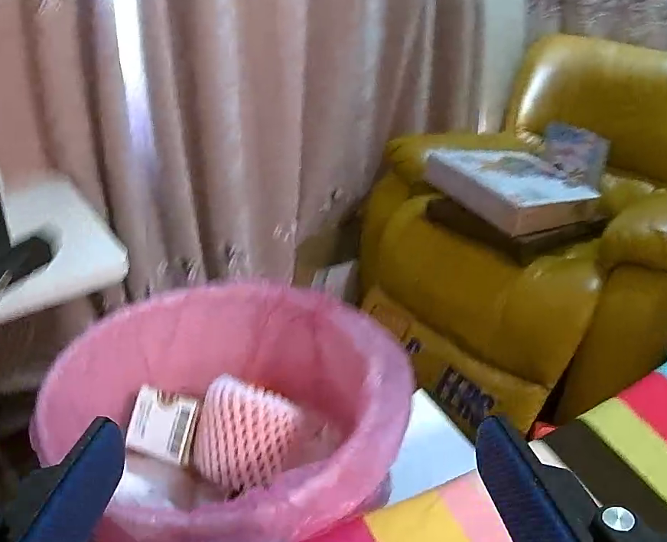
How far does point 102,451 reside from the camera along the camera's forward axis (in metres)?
0.098

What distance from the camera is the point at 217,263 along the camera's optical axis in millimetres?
1156

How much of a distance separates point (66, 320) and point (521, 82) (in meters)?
1.664

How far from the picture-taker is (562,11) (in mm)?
1533

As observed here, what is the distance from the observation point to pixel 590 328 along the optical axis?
0.851 m

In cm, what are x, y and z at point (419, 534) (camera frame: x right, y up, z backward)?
(5.0, -14.6, -23.2)

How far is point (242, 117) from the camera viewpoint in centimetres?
108.4

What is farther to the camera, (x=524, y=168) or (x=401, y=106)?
(x=401, y=106)

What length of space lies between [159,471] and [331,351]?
0.167 meters

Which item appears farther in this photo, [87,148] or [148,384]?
[87,148]

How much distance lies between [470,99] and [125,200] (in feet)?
3.824

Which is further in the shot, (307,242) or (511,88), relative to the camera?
(511,88)

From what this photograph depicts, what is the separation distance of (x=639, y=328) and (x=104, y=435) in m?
0.970

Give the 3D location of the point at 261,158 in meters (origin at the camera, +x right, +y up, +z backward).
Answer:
(-0.179, 0.288, -1.168)

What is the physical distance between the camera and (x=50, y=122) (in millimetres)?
836

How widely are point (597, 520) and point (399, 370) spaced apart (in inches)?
8.96

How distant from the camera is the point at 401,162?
1286mm

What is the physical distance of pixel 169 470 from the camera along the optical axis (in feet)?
1.076

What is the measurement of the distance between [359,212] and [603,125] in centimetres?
85.5

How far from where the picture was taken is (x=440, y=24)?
1.367 meters

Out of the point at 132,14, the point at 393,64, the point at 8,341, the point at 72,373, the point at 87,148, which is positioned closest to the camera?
the point at 72,373

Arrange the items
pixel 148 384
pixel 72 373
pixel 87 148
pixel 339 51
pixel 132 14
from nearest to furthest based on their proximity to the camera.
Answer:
pixel 72 373, pixel 148 384, pixel 132 14, pixel 87 148, pixel 339 51

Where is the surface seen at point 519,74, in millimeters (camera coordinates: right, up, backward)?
(696, 729, -1551)
